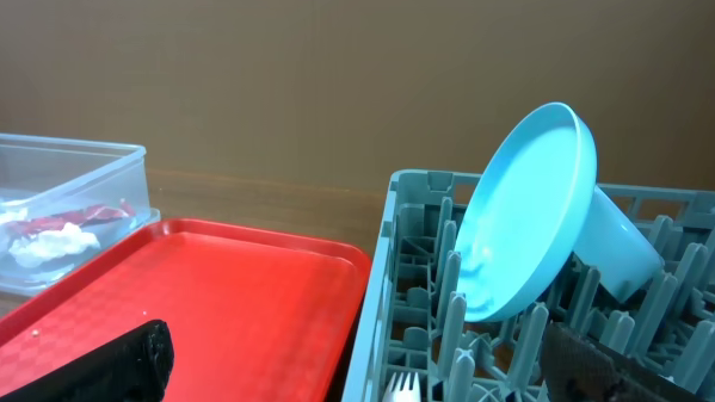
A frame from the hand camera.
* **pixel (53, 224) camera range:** 16 inches
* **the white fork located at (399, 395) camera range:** 10 inches
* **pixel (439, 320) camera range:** 13 inches
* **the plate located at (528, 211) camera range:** 12 inches
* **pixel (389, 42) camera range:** 22 inches
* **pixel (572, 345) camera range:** 3 inches
